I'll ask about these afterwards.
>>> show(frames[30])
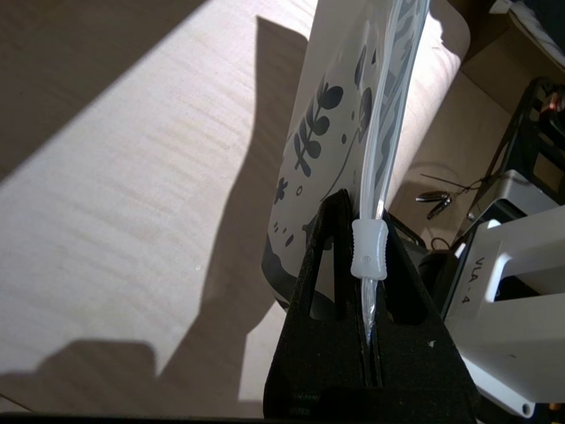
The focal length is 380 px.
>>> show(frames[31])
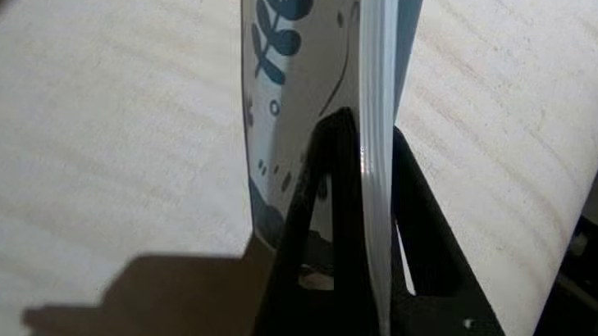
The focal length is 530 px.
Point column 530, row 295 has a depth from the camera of 18 cm.
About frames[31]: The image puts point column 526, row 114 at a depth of 19 cm.
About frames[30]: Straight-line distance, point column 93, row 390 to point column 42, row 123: 15 cm.
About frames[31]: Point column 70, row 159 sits 16 cm from the camera.
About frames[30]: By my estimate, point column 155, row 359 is 21 cm from the camera.
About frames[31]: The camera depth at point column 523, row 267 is 18 cm.
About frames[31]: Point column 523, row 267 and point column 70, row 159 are 15 cm apart.
